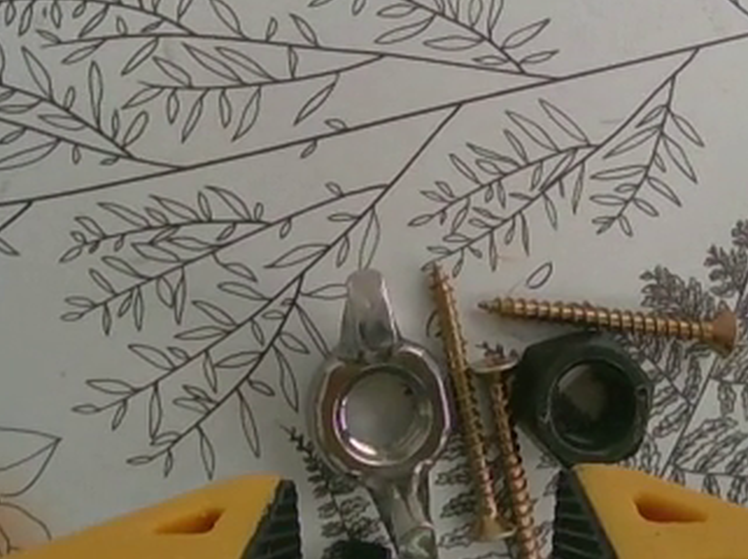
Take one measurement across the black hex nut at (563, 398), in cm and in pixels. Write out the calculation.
Real span ≈ 1.9 cm
Endpoints: (511, 398), (648, 398)
Span in pixels = 648 − 511 = 137 px
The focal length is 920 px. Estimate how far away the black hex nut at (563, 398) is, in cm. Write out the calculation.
Depth = focal length × real span ÷ span in pixels = 920 × 1.9 ÷ 137 = 12.8 cm
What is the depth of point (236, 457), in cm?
12.9
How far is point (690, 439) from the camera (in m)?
0.14
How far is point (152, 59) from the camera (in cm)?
13.1
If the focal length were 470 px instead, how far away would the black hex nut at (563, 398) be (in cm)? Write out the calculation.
Depth = focal length × real span ÷ span in pixels = 470 × 1.9 ÷ 137 = 6.5 cm
